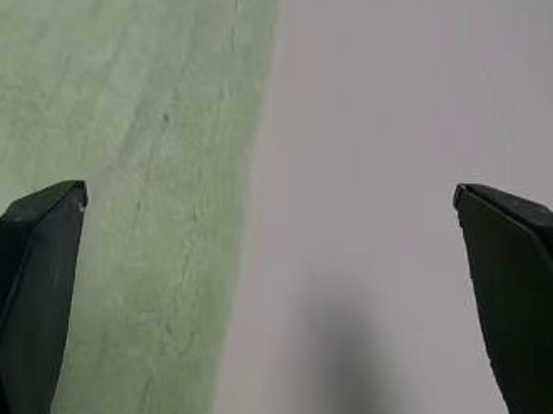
Need to know if the spot at [381, 261] is further from the camera than the spot at [81, 217]. Reply YES or NO. Answer: YES.
Can you tell how far the spot at [401, 386] is from the camera? (Unit: mm) Answer: 165
How much distance separates the camera from the spot at [281, 79]? (Unit: mm) Answer: 213
The spot at [508, 386] nearer to the lens than the spot at [256, 324]? Reply YES or NO. Answer: YES.
